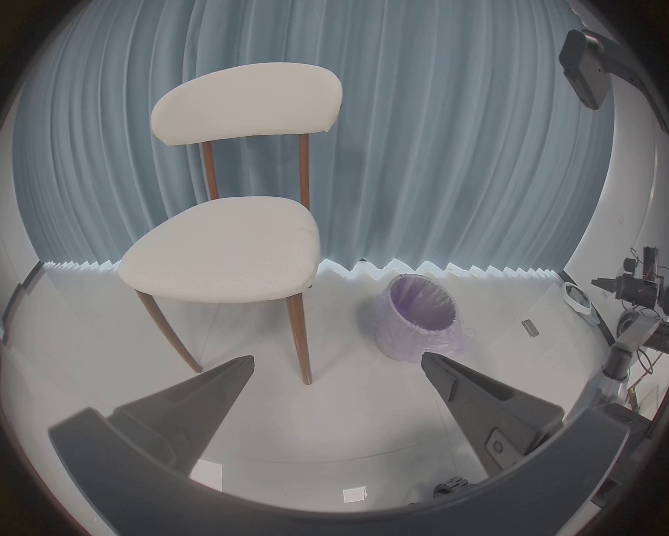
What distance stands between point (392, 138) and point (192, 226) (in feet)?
2.28

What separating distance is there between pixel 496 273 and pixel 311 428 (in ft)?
4.82

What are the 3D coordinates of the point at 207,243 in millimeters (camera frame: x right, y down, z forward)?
(-223, -45, 277)

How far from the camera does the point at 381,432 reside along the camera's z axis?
0.39 meters

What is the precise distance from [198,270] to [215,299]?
59 millimetres

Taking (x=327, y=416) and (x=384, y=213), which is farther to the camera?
(x=384, y=213)

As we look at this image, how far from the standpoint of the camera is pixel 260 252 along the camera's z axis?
270 millimetres

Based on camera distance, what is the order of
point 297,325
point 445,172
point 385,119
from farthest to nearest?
1. point 445,172
2. point 385,119
3. point 297,325

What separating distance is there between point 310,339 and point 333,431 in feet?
1.02

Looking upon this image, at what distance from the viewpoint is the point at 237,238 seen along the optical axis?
29.3 cm

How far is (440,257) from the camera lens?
93.4 centimetres

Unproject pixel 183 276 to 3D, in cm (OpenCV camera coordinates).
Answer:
(-21.9, 1.2, 21.4)

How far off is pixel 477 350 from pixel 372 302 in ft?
1.69

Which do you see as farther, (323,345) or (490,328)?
(490,328)

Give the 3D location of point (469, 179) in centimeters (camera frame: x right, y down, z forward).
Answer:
(63.8, -42.0, 66.9)

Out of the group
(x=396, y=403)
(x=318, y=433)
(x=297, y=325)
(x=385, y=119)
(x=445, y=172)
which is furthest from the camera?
(x=445, y=172)

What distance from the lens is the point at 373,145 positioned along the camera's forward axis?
0.54m

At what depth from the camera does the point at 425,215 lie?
76.4 cm

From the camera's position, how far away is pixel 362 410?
0.44m

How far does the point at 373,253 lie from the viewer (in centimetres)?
89.0

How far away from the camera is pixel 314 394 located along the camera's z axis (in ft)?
1.56

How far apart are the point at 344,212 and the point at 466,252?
77.8 cm
